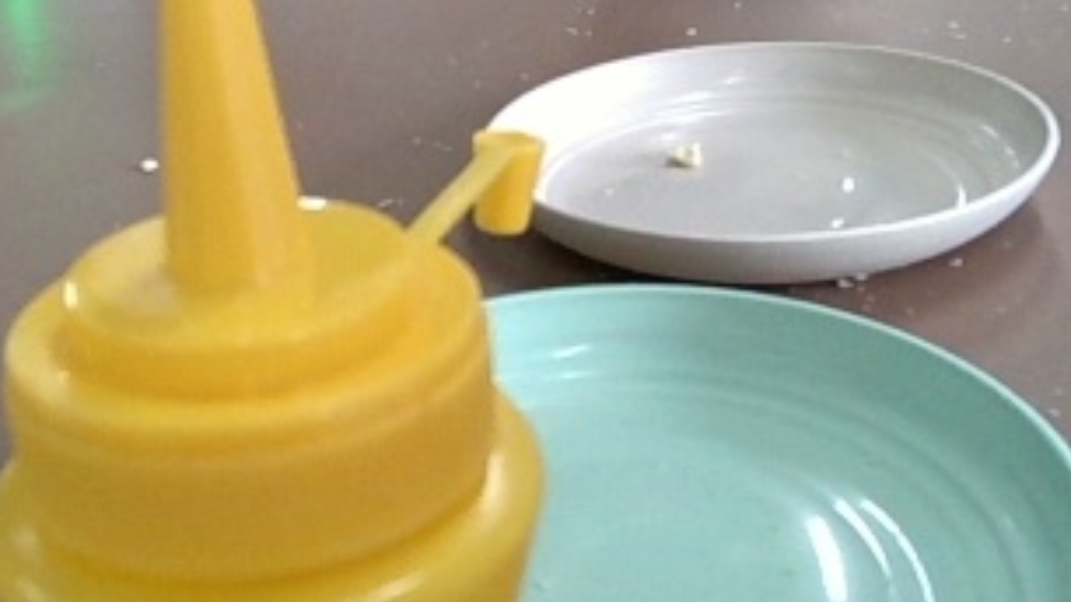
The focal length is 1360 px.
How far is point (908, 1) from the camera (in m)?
0.699
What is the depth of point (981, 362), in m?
0.374
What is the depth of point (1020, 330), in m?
0.387
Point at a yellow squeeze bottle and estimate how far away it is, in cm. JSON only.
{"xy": [264, 505], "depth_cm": 8.8}
